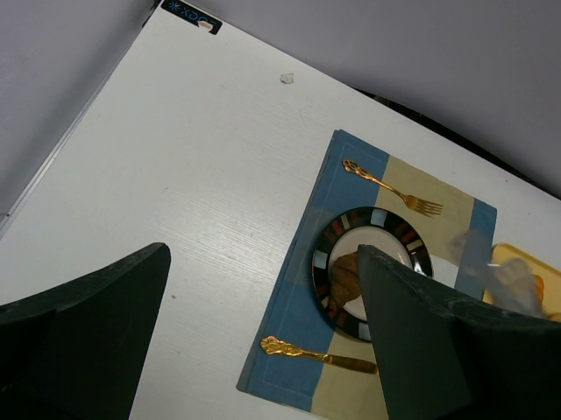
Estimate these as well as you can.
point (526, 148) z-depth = 68.5 cm.
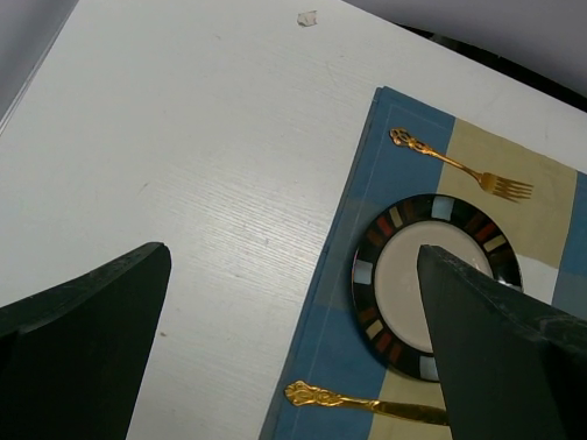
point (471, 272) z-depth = 11.5 cm.
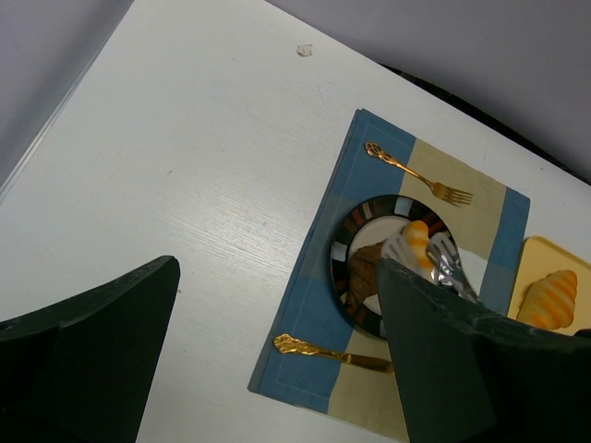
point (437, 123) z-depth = 64.9 cm.
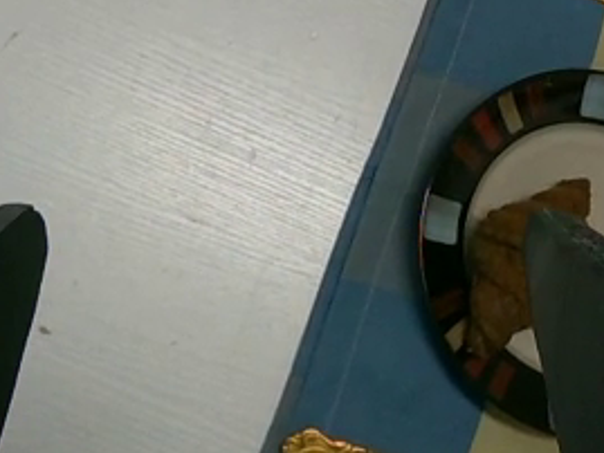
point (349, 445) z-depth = 52.0 cm.
